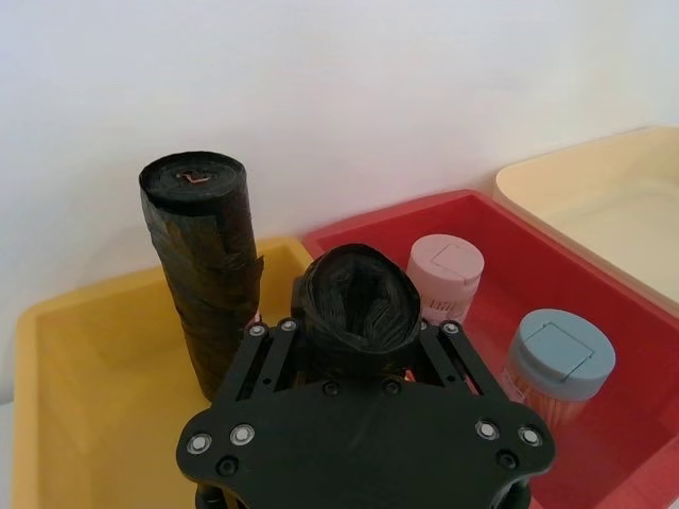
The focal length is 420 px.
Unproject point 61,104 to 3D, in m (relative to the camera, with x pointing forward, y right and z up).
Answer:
(0.213, -0.144, 0.074)

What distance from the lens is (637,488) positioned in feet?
0.571

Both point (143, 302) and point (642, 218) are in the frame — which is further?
point (642, 218)

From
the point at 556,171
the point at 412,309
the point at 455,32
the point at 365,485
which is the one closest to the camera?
the point at 365,485

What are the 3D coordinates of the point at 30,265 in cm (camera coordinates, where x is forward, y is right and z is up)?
(24.0, -18.0, -1.0)

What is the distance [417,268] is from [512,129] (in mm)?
205

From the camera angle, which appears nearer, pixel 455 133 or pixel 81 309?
pixel 81 309

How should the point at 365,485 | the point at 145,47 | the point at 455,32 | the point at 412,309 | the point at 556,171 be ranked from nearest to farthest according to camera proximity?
1. the point at 365,485
2. the point at 412,309
3. the point at 145,47
4. the point at 455,32
5. the point at 556,171

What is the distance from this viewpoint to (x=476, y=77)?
334 millimetres

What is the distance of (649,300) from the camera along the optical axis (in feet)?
0.883

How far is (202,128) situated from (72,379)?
0.174 metres

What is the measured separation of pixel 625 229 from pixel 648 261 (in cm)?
5.5

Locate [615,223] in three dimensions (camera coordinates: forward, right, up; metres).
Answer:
(0.473, 0.314, 0.028)

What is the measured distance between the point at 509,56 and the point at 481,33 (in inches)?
1.66

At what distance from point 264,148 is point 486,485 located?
243 mm

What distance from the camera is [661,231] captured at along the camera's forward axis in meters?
0.471

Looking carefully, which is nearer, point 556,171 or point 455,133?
point 455,133

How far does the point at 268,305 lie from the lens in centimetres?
31.3

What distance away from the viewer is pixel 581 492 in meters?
0.231

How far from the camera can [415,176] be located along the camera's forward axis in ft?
1.186

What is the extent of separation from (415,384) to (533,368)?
5.04 inches

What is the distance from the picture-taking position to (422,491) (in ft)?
0.306

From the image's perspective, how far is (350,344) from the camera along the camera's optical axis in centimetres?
13.1
